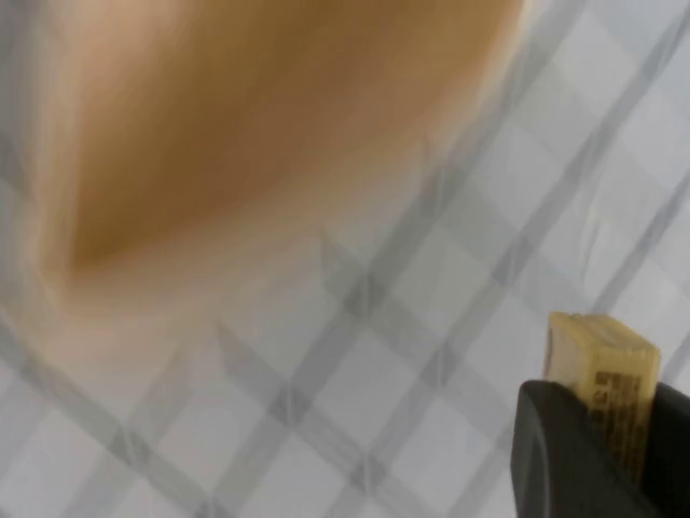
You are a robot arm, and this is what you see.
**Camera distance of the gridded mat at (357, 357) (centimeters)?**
It's about 27.0 centimeters away.

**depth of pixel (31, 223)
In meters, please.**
Pixel (31, 223) sits about 0.253 meters away.

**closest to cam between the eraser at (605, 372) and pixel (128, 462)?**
Closer: the eraser at (605, 372)

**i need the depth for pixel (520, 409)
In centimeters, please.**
About 11.3 centimeters from the camera.

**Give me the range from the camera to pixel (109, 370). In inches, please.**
It's roughly 10.2 inches from the lens.

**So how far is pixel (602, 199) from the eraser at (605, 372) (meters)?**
I get 0.194 meters.

